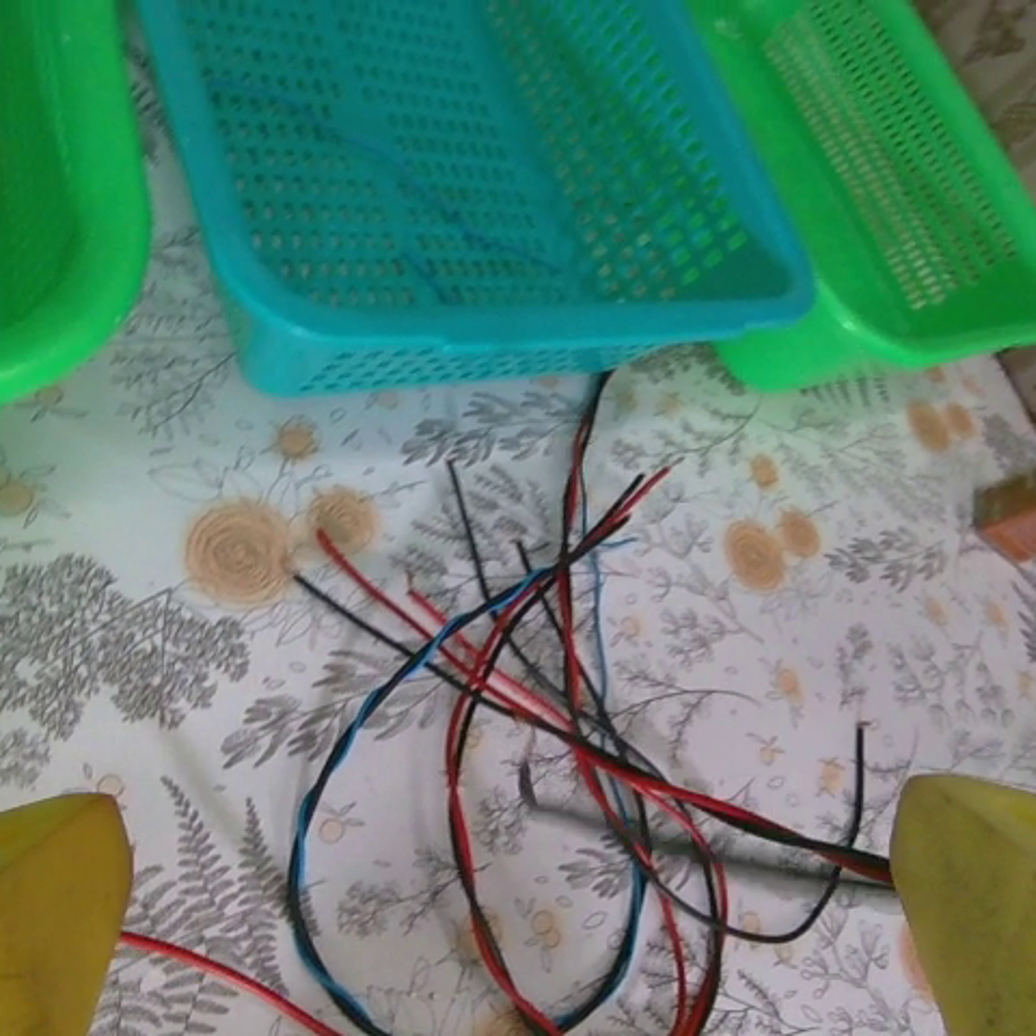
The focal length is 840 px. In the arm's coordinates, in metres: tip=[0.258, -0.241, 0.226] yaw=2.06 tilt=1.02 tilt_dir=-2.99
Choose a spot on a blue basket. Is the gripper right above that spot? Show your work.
Blue basket: at (450, 188)
Going straight down, the gripper lands at: (186, 911)
Gap right in the picture: about 0.077 m
Gap up in the picture: about 0.338 m
Picture right, in the arm's axes = (cos(yaw), sin(yaw)) = (cos(2.06), sin(2.06)) = (-0.470, 0.883)
Picture up, in the arm's axes = (-sin(yaw), cos(yaw)) = (-0.883, -0.470)
Move = gap right * picture right + gap up * picture up = 0.077 * (-0.470, 0.883) + 0.338 * (-0.883, -0.470) = (-0.335, -0.091) m
Goal = tip + move = (0.258, -0.241) + (-0.335, -0.091) = (-0.077, -0.332) m
Length of the move = sqrt((-0.335)^2 + (-0.091)^2) = 0.347 m
Lined up (within 0.02 m)? 0.347 >= 0.02, so no
